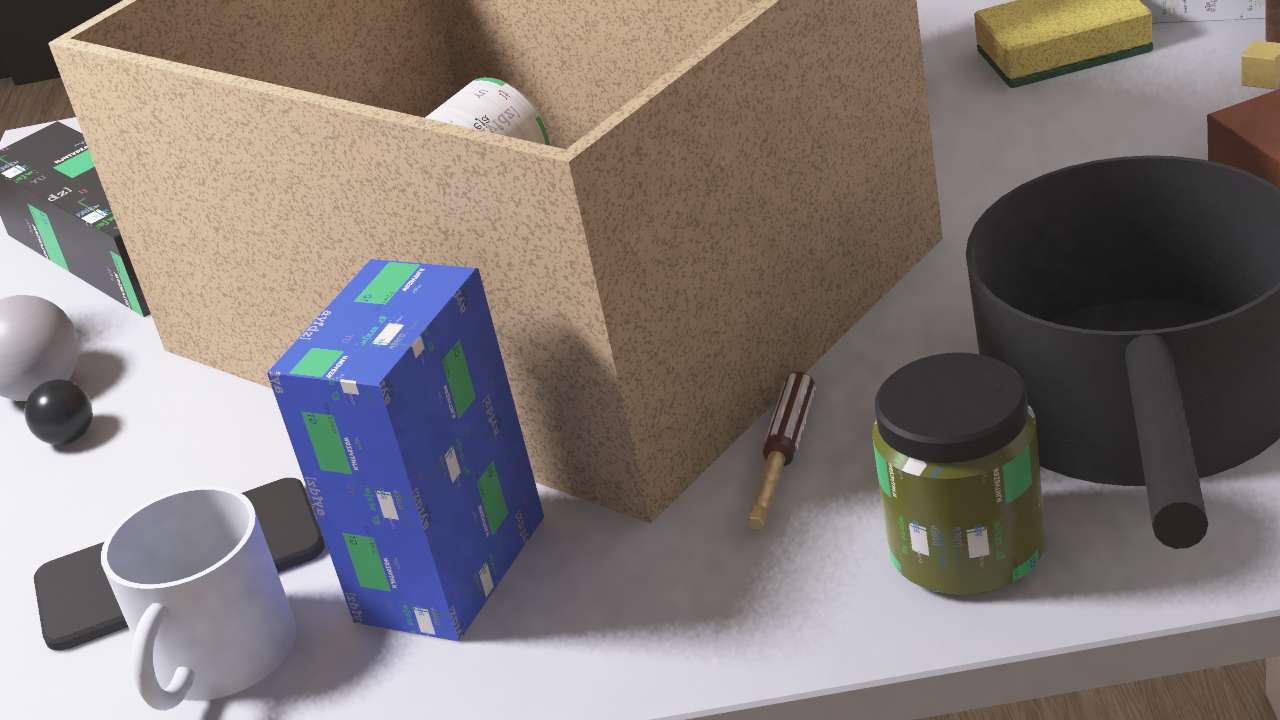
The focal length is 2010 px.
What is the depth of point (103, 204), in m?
1.34
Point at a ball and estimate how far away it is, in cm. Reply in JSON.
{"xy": [58, 412], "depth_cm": 119.9}
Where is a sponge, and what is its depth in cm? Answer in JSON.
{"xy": [1060, 36], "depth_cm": 136.4}
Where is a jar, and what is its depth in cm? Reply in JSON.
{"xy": [959, 473], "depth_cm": 92.4}
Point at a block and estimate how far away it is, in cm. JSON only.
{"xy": [1261, 65], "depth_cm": 130.9}
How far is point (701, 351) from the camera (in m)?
1.06
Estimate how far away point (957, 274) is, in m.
1.20
